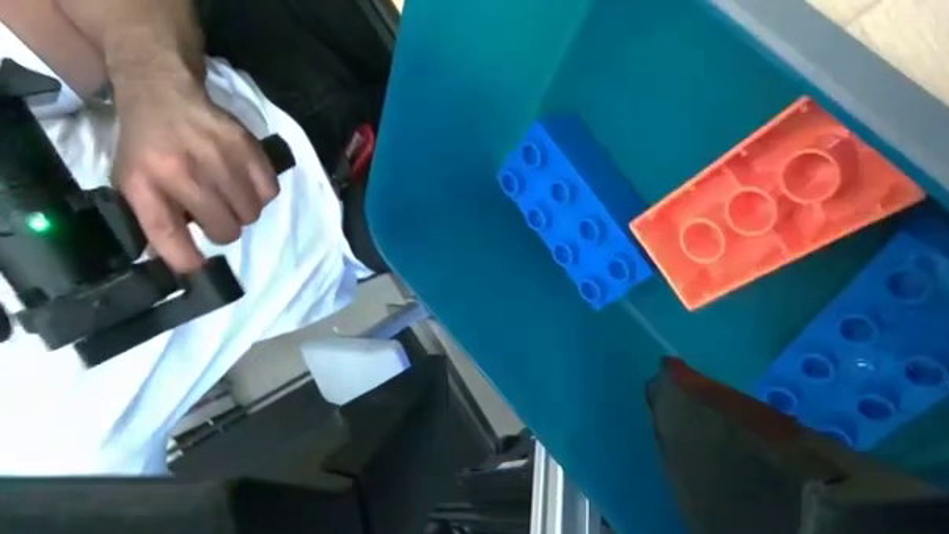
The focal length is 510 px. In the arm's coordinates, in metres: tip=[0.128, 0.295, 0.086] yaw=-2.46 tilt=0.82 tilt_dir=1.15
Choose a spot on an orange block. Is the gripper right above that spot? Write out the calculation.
Orange block: at (773, 201)
Where the gripper would land: (705, 240)
Error right in the image: about 0.013 m
Error up in the image: about 0.018 m
Image right, in the arm's axes = (cos(yaw), sin(yaw)) = (cos(-2.46), sin(-2.46)) = (-0.777, -0.630)
Image up, in the arm's axes = (-sin(yaw), cos(yaw)) = (0.630, -0.777)
Move = error right * image right + error up * image up = 0.013 * (-0.777, -0.630) + 0.018 * (0.630, -0.777) = (0.001, -0.022) m
Goal = tip + move = (0.128, 0.295) + (0.001, -0.022) = (0.129, 0.273) m
Length of the move = sqrt(0.001^2 + (-0.022)^2) = 0.022 m
Lined up (within 0.02 m)? 0.022 >= 0.02, so no
